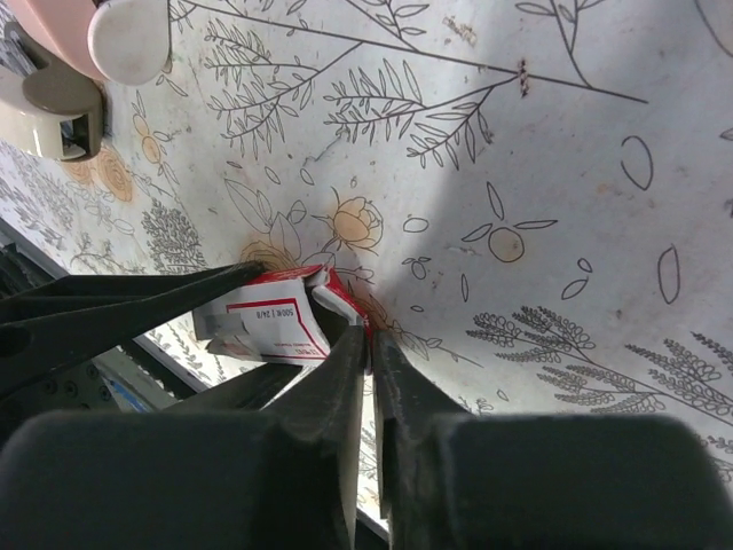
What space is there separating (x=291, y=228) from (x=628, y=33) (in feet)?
0.35

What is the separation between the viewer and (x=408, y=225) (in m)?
0.12

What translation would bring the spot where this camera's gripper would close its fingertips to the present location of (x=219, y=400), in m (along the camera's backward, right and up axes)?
(-0.020, -0.057, -0.027)

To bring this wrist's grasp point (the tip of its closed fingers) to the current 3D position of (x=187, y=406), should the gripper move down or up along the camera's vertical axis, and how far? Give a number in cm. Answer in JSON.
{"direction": "down", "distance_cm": 3.2}

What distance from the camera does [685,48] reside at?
74 mm

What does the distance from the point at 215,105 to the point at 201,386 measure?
0.660ft

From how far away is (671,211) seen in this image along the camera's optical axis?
0.09 m

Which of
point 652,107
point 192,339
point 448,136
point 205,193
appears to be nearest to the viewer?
point 652,107

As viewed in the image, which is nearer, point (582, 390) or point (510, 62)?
point (510, 62)

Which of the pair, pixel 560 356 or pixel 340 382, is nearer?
pixel 340 382

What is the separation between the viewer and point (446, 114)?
104mm

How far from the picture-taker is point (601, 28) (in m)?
0.08

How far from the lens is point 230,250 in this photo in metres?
0.18

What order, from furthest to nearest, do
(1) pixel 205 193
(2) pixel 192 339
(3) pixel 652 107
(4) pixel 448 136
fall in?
(2) pixel 192 339
(1) pixel 205 193
(4) pixel 448 136
(3) pixel 652 107

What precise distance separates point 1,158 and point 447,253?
0.33 meters

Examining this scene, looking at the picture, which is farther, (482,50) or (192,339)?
(192,339)

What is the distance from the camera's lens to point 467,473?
0.102 ft

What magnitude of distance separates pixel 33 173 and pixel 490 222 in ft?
0.95

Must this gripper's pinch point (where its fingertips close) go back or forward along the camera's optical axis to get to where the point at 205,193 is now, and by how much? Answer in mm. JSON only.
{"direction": "forward", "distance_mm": 25}

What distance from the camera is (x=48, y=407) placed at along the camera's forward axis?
0.15 meters

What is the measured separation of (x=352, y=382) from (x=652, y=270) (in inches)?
2.65

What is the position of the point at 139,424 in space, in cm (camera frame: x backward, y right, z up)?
(-3.3, -1.7, -1.1)

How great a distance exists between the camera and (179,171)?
17.9 cm

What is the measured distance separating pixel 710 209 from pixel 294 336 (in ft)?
0.39

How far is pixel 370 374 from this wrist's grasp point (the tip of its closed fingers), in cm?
5.0

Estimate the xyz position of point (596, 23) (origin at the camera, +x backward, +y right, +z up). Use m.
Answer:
(-0.080, 0.041, 0.046)

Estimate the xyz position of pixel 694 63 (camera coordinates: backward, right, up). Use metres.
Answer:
(-0.075, 0.055, 0.037)
